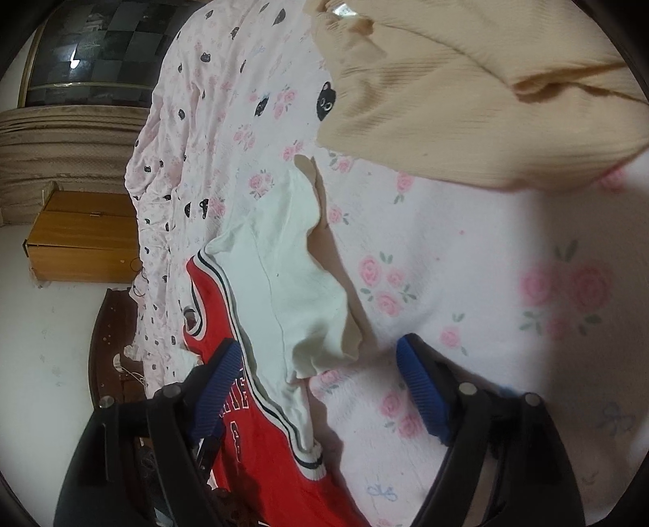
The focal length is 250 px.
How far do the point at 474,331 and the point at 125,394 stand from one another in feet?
6.188

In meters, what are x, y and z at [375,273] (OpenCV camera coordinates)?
(0.023, 0.000, 0.097)

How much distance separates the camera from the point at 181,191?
471mm

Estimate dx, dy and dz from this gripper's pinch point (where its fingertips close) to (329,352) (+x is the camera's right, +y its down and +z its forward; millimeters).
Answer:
(5, 0, -18)

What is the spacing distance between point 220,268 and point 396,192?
0.563 feet

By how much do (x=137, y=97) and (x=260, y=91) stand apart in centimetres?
193.4

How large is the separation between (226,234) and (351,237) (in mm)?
131

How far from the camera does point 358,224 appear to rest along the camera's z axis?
106 millimetres

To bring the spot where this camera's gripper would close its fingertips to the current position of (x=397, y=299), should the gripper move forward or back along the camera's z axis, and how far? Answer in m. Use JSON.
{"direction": "back", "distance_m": 0.042}

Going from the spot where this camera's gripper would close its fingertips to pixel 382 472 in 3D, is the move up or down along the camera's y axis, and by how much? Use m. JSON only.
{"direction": "down", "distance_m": 0.050}

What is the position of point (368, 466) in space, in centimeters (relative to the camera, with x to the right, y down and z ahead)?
(2.4, 8.8, 8.7)

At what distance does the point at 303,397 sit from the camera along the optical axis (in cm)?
12.7

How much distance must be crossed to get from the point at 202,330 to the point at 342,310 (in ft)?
0.747

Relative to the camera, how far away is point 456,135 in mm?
63

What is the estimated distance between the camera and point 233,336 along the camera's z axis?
0.205 metres

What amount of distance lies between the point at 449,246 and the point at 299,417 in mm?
115

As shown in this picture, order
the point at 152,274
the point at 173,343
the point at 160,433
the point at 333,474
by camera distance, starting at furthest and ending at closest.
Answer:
1. the point at 152,274
2. the point at 173,343
3. the point at 333,474
4. the point at 160,433

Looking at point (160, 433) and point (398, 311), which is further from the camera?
point (398, 311)

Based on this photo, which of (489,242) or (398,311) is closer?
(489,242)

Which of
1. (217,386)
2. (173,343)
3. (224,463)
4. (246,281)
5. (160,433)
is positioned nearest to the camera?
(160,433)

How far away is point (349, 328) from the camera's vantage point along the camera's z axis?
10.4cm

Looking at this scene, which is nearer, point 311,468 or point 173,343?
point 311,468

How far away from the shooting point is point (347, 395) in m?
0.102

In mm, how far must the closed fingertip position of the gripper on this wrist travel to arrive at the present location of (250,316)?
76

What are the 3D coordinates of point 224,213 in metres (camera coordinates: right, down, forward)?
(-0.096, -0.062, 0.243)

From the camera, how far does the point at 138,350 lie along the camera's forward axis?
132.3 cm

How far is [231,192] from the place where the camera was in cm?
22.9
